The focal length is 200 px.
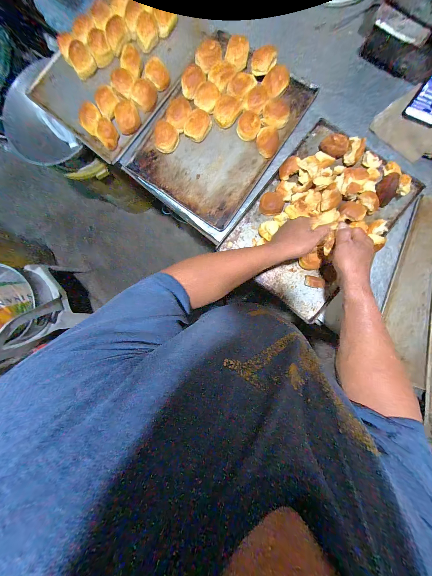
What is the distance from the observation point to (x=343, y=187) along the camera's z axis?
1.664 ft

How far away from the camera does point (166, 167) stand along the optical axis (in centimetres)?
55.6

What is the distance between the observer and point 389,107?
508mm

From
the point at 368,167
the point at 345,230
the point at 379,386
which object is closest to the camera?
the point at 379,386

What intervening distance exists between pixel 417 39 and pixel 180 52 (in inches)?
22.94

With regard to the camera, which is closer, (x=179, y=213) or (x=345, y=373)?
(x=345, y=373)

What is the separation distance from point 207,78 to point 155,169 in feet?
0.87

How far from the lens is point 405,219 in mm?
511

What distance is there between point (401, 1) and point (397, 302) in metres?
0.65

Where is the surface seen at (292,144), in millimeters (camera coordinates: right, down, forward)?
(205, -388, 545)

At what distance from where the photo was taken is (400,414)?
29.4 centimetres

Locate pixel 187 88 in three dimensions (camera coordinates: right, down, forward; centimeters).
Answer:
(-7.7, -53.5, 54.2)

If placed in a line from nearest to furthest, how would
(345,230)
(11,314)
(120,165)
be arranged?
1. (345,230)
2. (120,165)
3. (11,314)

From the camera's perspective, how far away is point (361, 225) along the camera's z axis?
49.6 cm

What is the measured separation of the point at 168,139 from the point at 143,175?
114 mm

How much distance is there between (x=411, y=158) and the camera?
1.702ft

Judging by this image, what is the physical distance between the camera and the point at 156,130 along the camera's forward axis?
545 mm

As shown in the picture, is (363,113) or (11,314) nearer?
(363,113)

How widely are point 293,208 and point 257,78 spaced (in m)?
0.37

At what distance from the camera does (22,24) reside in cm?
93.0

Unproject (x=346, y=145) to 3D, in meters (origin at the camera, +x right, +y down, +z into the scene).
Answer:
(0.321, -0.352, 0.499)

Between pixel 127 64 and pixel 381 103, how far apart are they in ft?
2.17

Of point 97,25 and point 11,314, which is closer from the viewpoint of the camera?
point 97,25
